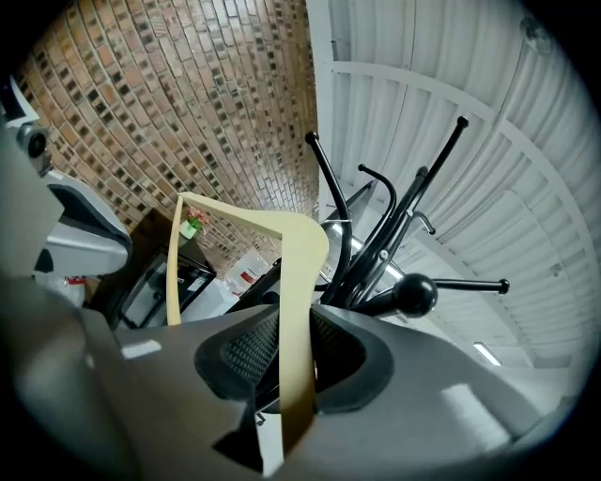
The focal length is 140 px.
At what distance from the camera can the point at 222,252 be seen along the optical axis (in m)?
1.198

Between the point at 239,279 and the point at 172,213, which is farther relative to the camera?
the point at 239,279

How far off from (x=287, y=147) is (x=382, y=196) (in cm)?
131.1

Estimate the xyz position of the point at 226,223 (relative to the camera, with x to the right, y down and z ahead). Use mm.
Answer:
(-563, -109, 1055)

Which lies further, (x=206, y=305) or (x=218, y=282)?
(x=218, y=282)

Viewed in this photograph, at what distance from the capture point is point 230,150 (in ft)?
2.419

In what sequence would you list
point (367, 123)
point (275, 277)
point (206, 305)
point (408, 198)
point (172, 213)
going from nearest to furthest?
point (408, 198) < point (275, 277) < point (172, 213) < point (206, 305) < point (367, 123)

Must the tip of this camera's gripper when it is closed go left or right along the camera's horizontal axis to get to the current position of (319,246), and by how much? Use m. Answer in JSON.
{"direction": "right", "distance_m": 0.027}

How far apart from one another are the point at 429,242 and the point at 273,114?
204.5 centimetres

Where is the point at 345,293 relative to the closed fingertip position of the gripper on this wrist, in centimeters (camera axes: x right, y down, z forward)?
(6.4, 1.6, 5.3)

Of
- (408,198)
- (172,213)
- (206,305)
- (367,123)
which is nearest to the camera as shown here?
(408,198)

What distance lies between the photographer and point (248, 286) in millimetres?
1205

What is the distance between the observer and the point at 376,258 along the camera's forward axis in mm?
167

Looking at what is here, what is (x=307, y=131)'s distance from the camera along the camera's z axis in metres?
1.048

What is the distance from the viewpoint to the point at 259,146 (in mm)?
854

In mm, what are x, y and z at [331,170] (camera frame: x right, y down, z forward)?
(47, -94, 188)

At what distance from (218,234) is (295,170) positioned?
2.891 feet

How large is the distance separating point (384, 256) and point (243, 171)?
998mm

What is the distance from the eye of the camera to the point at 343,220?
18.7cm

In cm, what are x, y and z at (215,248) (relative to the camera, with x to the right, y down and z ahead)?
(-70.3, 10.0, 111.3)

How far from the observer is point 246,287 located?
3.943 ft

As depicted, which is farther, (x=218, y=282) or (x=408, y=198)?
(x=218, y=282)

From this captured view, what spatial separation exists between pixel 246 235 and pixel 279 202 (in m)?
0.454

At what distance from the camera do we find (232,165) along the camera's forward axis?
810 millimetres

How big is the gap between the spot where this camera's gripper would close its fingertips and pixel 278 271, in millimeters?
178

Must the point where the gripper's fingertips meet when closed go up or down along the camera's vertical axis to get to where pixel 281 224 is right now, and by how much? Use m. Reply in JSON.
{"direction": "up", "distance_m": 0.066}

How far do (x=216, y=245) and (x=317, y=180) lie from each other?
4.266 ft
